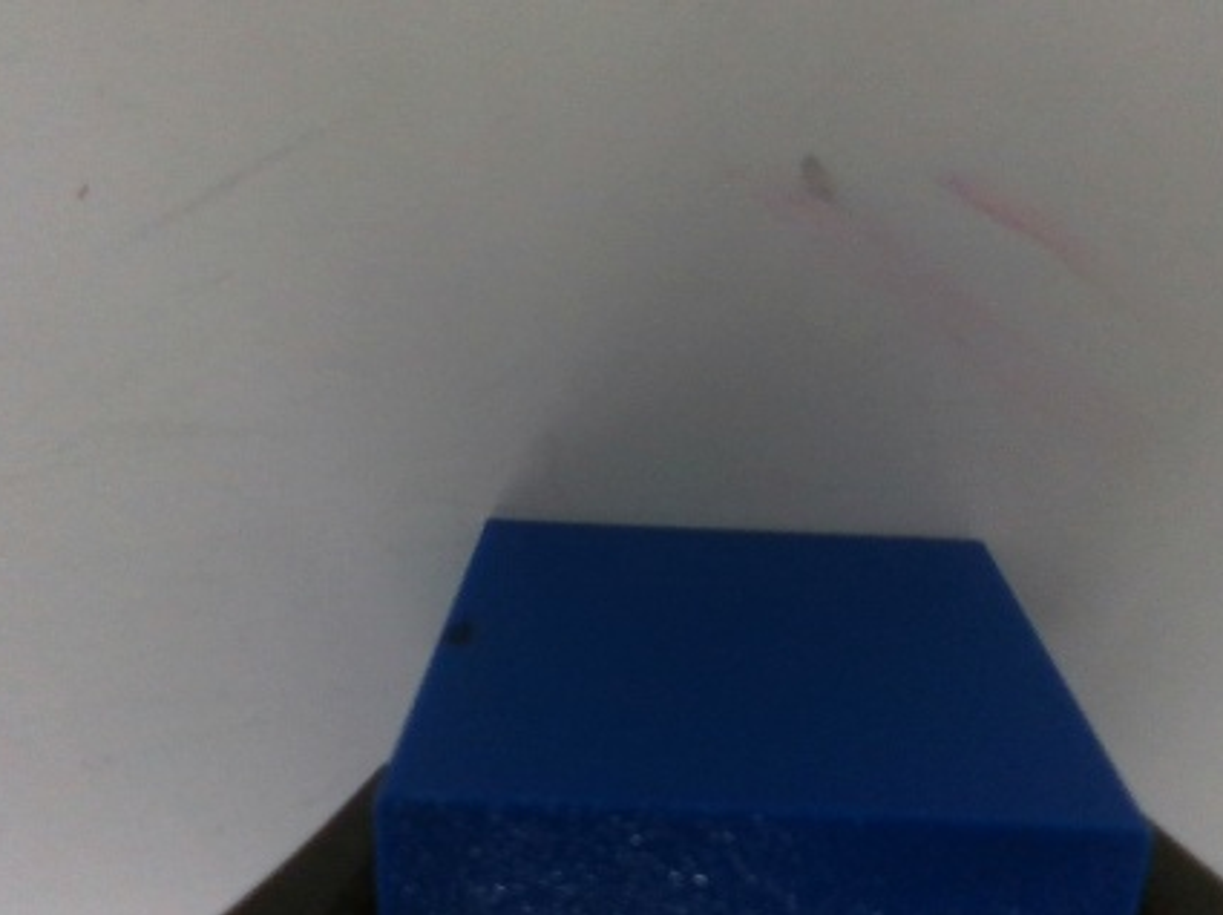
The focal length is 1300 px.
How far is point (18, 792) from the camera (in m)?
0.143
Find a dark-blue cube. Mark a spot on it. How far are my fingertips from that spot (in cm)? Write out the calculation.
Where the fingertips would meet: at (714, 875), depth ≈ 11.9 cm
Dark-blue cube: at (758, 818), depth ≈ 8.4 cm
Ahead = object depth - fingertip depth = 8.4 - 11.9 = -3.5 cm
Right of the fingertips ≈ 0.1 cm
Down from the fingertips ≈ -1.3 cm
Distance = √(ahead² + right² + down²) = √((-3.5)² + 0.1² + (-1.3)²) = 3.7 cm
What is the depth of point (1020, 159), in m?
0.119
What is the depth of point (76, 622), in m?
0.136
